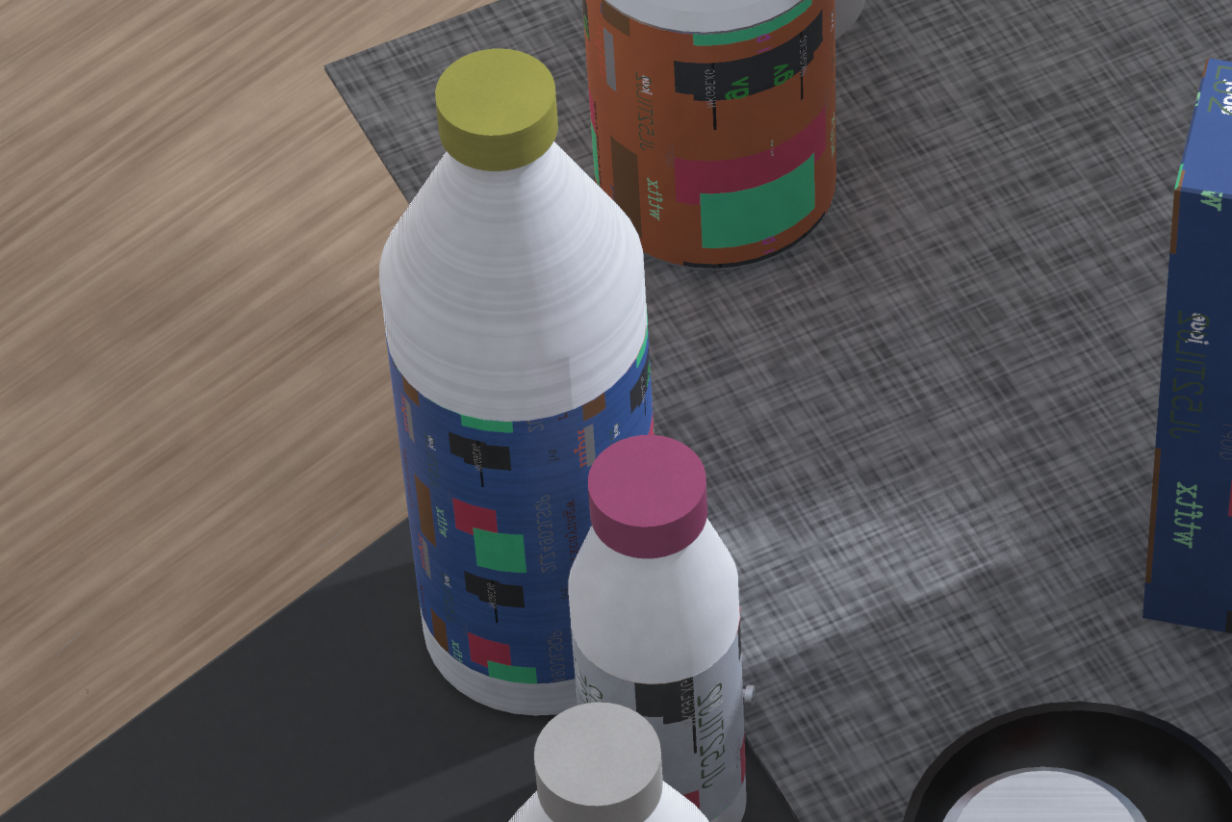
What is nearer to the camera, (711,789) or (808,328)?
(711,789)

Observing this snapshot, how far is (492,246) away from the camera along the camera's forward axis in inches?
45.25

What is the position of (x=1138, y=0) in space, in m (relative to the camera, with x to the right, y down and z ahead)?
(0.166, -0.130, 1.447)

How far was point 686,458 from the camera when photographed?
1.16m

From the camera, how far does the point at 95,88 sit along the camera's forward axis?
2.33 m

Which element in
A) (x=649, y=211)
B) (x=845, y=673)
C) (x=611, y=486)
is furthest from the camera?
(x=649, y=211)

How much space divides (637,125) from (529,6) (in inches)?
5.21

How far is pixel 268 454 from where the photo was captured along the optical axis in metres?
2.17

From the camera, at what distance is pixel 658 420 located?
1.34 meters

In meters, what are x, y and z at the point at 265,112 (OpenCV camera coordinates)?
(-0.178, -0.151, 2.310)

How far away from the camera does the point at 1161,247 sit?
138.0 cm

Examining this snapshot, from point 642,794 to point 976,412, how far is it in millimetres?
303

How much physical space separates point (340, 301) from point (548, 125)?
1.10 metres

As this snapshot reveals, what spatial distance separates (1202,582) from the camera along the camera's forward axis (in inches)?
50.01

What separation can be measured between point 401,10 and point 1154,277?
1.03 meters

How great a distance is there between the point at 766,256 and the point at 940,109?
86mm

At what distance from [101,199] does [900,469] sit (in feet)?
3.33

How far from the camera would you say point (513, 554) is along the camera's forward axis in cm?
122.2

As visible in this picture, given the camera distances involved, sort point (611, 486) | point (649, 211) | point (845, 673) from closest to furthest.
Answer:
1. point (611, 486)
2. point (845, 673)
3. point (649, 211)

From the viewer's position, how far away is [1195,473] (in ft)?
4.05

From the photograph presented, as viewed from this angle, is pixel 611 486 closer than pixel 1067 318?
Yes

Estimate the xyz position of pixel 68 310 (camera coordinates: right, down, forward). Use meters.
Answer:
(-0.268, -0.049, 2.230)
